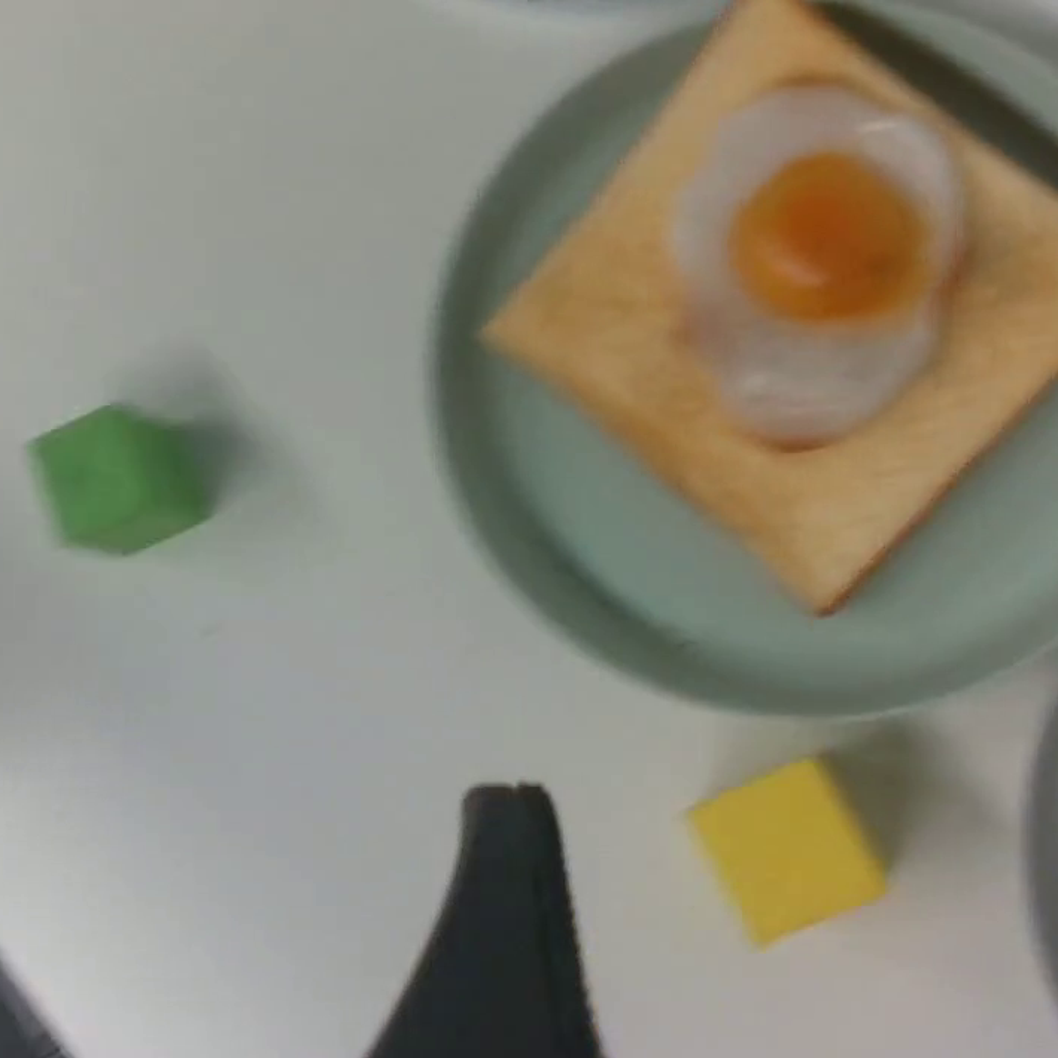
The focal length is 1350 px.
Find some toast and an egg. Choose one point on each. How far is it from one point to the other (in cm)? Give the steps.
Toast: pixel (826, 504), depth ≈ 33.4 cm
Egg: pixel (820, 203), depth ≈ 32.1 cm
Offset across the image ≈ 7.1 cm
Depth offset = 33.4 - 32.1 = 1.3 cm
Straight-line distance = √(offset across the image² + depth offset²) = √(7.1² + 1.3²) = 7.2 cm
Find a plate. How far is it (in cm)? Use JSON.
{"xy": [1031, 546], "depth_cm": 33.2}
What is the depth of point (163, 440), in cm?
42.7
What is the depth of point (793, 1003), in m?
0.347
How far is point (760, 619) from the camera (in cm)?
35.6
